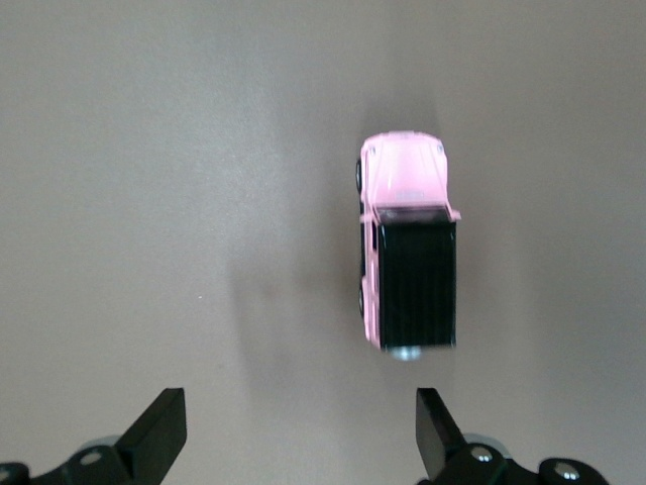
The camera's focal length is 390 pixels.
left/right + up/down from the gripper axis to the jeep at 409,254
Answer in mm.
Right 48 millimetres; up 58 millimetres
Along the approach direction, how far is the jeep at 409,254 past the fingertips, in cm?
1.8 centimetres
